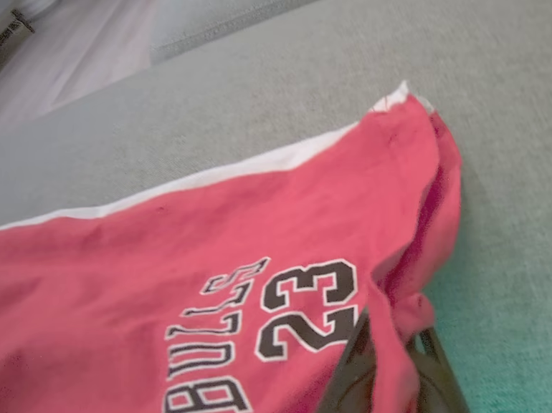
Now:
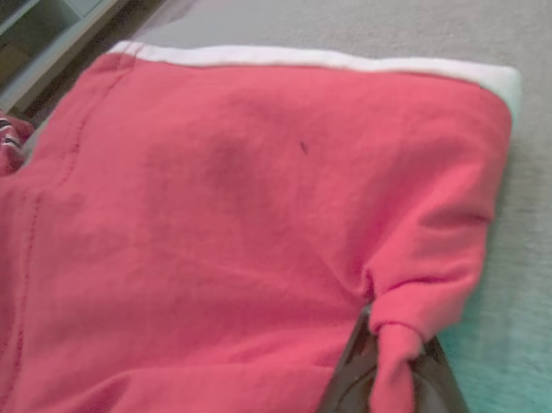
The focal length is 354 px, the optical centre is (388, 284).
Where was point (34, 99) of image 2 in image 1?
out of view
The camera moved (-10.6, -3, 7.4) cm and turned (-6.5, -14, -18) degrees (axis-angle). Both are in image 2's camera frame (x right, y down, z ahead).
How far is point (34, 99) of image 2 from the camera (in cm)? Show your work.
Same point in image 1: out of view, so can't triangulate
Depth: about 165.2 cm
